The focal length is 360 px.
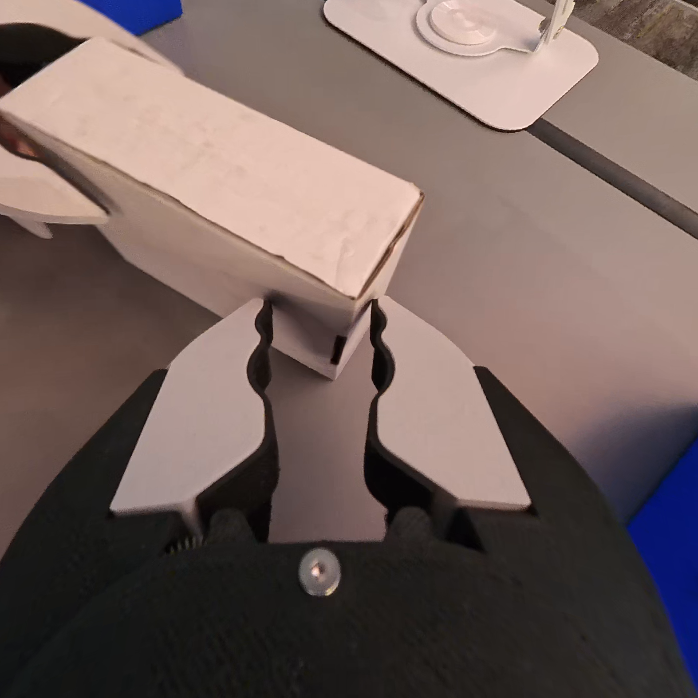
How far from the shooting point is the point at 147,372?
0.196 metres

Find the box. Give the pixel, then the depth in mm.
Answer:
[199,163], 116 mm

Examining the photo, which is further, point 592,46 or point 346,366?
point 592,46

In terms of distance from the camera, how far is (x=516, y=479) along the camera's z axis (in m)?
0.071

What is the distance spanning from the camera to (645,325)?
0.243 meters

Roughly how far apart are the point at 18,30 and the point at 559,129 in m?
0.354

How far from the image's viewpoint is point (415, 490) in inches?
2.75

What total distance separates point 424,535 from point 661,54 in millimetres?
2408

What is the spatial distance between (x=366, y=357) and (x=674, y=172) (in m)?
0.296

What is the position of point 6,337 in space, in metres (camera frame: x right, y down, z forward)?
(-0.197, -0.007, 0.191)

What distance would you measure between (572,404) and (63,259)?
0.321m

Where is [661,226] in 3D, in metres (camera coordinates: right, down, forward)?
(0.226, -0.091, 0.272)

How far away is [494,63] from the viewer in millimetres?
307

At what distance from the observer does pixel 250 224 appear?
0.112m

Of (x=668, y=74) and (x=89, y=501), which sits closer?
(x=89, y=501)

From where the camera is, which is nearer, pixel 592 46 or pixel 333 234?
pixel 333 234

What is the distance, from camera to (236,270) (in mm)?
132

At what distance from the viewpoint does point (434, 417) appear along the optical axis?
8.2cm
